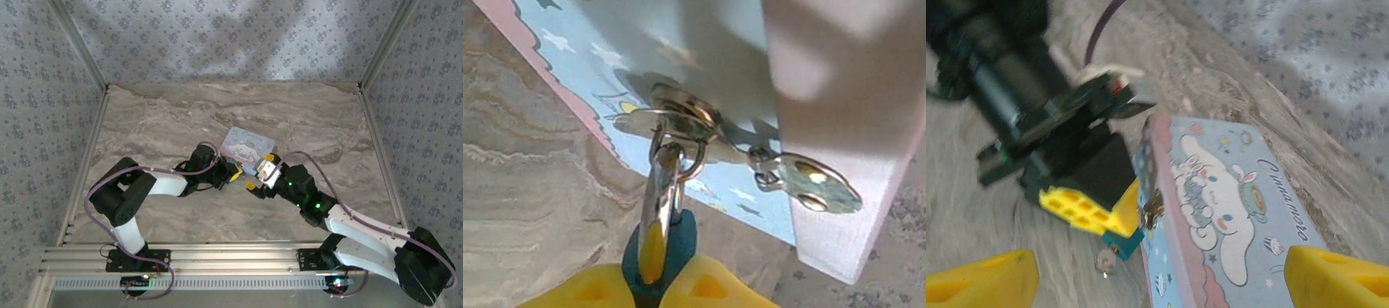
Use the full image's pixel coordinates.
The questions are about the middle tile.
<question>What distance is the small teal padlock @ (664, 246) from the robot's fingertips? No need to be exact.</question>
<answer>I'd put it at 0.01 m.</answer>
